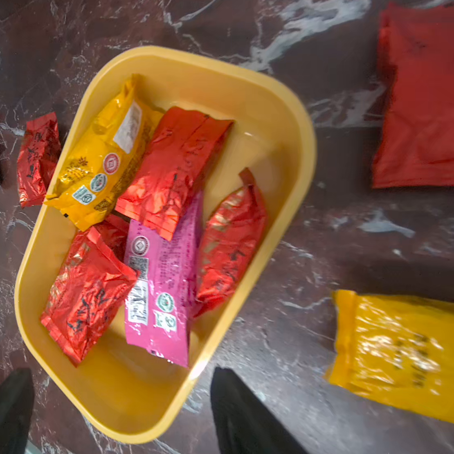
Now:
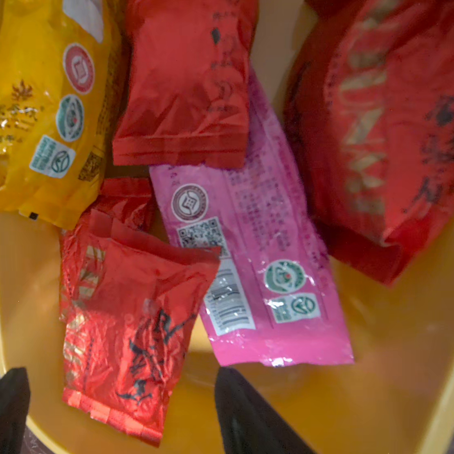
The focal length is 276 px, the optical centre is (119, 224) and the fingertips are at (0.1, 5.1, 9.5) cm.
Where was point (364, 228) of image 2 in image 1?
[196, 290]
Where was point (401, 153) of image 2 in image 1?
[215, 264]
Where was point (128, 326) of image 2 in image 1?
[84, 288]
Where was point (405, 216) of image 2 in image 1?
[207, 291]
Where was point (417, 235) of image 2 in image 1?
[211, 302]
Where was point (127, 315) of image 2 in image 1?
[86, 283]
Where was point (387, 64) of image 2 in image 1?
[228, 225]
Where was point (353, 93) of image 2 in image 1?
[213, 231]
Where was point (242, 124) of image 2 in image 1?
[175, 221]
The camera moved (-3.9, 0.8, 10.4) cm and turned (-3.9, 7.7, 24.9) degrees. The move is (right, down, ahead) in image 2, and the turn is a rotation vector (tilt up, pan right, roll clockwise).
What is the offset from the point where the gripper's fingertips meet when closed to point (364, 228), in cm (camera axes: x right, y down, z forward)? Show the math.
Same point in image 1: (196, 290)
Lens distortion: small
Corrected for the turn = (196, 290) rotated by (3.9, -7.7, -24.9) degrees = (173, 240)
Disparity in x = 173 - 364 = -191 px
Pixels from centre = 173 - 119 = 54 px
Depth = (focal length * move right - pixels from centre * move ahead) / disparity = (276 * (-3.9) - 54 * 10.4) / (-191) = (-1076.4 - 561.6) / (-191) = -1638 / (-191) = 8.6 cm
Right of the camera = (x - centre x) * depth / focal length = (364 - 119) * 8.6 / 276 = 7.6 cm
Down from the camera = (y - centre y) * depth / focal length = (228 - 224) * 8.6 / 276 = 0.1 cm
Offset = (right, down, depth) - fingertips = (7.6, 0.1, 8.6) - (0.1, 5.1, 9.5) = (7.5, -5.0, -0.9) cm
Between the fingers? no
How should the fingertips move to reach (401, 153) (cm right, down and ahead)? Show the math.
Same point in image 1: (215, 264)
Lens distortion: small
Corrected for the turn = (215, 264) rotated by (3.9, -7.7, -24.9) degrees = (179, 210)
Disparity in x = 179 - 401 = -222 px
Pixels from centre = 179 - 119 = 60 px
Depth = (focal length * move right - pixels from centre * move ahead) / disparity = (276 * (-3.9) - 60 * 10.4) / (-222) = (-1076.4 - 624) / (-222) = -1700.4 / (-222) = 7.7 cm
Right of the camera ≈ 7.8 cm
Down from the camera ≈ -1.8 cm
Offset = (right, down, depth) - fingertips = (7.8, -1.8, 7.7) - (0.1, 5.1, 9.5) = (7.7, -6.9, -1.8) cm
Between the fingers? no
